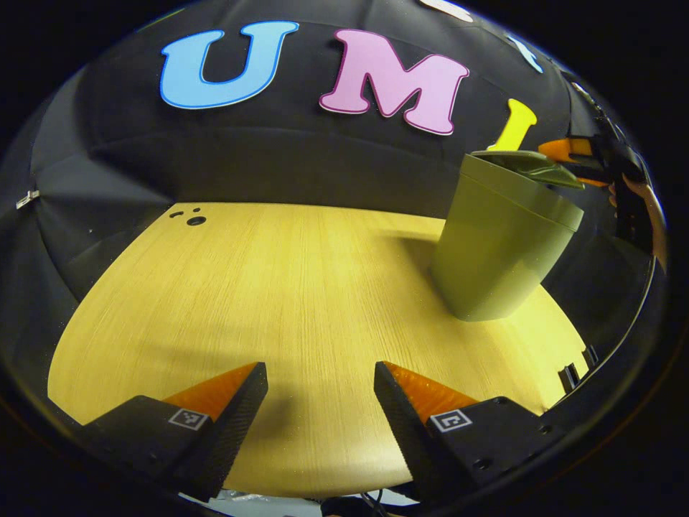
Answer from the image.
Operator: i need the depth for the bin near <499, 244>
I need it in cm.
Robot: 26.6
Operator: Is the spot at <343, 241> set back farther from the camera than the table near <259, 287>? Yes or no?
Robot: yes
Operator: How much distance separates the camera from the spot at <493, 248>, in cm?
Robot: 27.8
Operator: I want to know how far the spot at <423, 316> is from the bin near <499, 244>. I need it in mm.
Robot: 184
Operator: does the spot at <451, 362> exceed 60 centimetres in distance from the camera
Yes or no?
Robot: no
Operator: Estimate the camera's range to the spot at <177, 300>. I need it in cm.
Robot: 28.6
